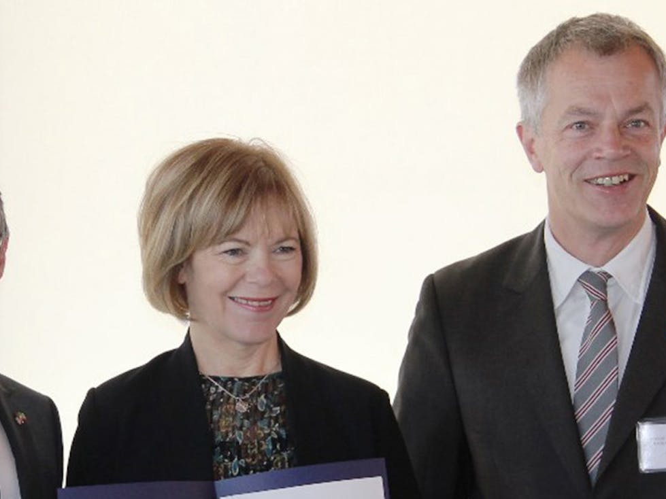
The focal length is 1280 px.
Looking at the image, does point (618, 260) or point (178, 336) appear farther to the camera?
point (178, 336)

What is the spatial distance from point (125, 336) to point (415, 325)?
2.22 metres

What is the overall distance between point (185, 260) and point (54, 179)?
8.16ft

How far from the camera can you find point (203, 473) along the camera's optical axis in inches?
103

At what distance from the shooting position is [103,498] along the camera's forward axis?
2.32 m

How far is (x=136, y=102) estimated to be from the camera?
506cm

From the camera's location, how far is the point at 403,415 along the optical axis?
3062 mm

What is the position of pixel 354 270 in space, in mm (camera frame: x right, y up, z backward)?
(83, -85, -5084)

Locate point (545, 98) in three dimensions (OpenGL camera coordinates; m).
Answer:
(0.50, 0.35, -3.02)

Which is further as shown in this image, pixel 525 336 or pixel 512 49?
pixel 512 49

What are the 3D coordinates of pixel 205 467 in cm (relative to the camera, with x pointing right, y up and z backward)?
(-26, -45, -262)

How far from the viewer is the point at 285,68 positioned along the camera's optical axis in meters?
5.08

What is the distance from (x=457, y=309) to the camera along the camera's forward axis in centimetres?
310

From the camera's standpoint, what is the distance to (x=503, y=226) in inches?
199

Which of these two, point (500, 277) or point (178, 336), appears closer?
point (500, 277)

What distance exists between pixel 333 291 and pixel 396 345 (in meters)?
0.33

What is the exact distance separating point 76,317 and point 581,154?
8.96 feet

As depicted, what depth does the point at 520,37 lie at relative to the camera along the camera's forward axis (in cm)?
504

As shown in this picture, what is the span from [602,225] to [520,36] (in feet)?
7.42

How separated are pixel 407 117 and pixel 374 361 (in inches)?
38.3

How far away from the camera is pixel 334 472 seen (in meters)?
2.46
